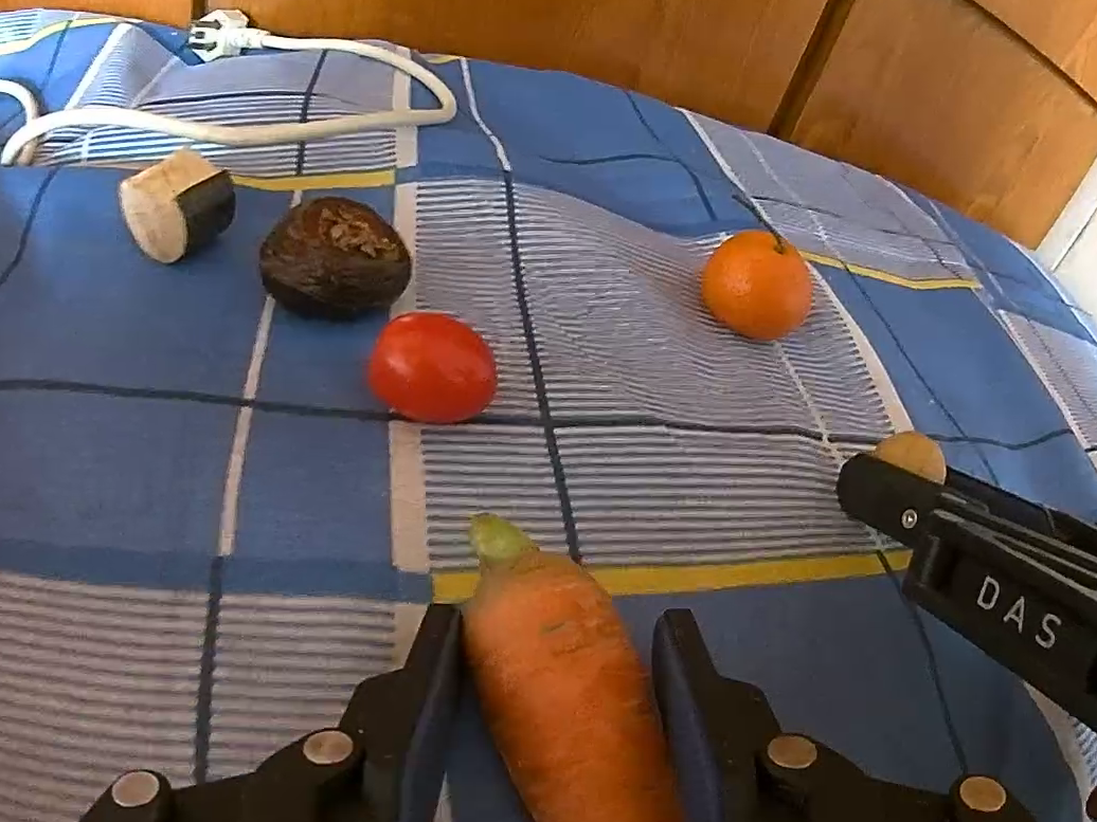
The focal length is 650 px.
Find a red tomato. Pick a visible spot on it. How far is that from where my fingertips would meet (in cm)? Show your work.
Where the fingertips would meet: pixel (554, 624), depth ≈ 13.1 cm
Red tomato: pixel (429, 369), depth ≈ 14.8 cm
Forward = object depth - fingertip depth = 14.8 - 13.1 = 1.7 cm
Right of the fingertips ≈ -2.9 cm
Down from the fingertips ≈ -5.5 cm
Distance = √(forward² + right² + down²) = √(1.7² + (-2.9)² + (-5.5)²) = 6.4 cm
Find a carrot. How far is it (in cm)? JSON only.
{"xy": [558, 675], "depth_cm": 10.2}
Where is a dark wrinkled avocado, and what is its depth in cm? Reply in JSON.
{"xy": [335, 259], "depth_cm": 16.3}
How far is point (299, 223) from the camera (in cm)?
16.4
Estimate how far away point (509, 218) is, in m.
0.216
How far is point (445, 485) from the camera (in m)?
0.149
